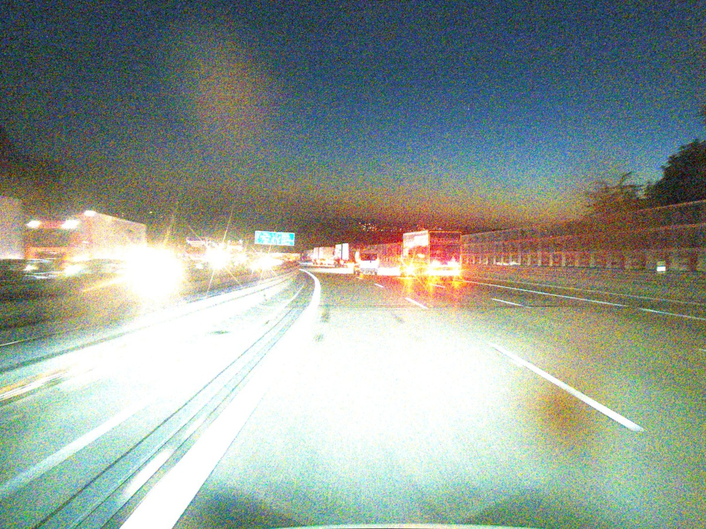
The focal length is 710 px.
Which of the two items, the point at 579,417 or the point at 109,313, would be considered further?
the point at 109,313

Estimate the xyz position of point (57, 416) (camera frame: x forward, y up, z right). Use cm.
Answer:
(660, -132, -269)

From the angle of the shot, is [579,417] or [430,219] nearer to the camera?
[579,417]

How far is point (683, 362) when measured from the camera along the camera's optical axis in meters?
11.3

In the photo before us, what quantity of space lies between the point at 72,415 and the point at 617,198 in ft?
169

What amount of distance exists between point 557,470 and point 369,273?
6454 centimetres

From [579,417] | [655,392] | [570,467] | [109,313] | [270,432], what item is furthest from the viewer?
[655,392]

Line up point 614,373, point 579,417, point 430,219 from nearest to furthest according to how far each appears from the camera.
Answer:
point 579,417
point 614,373
point 430,219

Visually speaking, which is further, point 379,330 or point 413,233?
point 413,233

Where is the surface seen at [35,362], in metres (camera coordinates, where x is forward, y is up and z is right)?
(6.14, -0.79, -2.69)

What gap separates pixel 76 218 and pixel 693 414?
3881 cm

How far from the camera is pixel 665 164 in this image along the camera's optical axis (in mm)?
60485

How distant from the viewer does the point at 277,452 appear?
19.5ft

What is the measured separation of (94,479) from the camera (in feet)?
17.0

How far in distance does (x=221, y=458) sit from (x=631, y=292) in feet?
113

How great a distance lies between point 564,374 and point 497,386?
55.7 inches

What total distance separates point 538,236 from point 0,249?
38.3m

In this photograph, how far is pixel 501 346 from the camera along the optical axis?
13.6 metres

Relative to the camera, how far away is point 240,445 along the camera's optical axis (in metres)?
6.16

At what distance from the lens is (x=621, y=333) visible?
16271 mm

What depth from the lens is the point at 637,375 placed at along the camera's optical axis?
391 inches

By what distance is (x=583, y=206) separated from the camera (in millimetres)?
51617

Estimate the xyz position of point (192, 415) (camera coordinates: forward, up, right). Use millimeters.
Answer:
(7449, -1492, -1658)
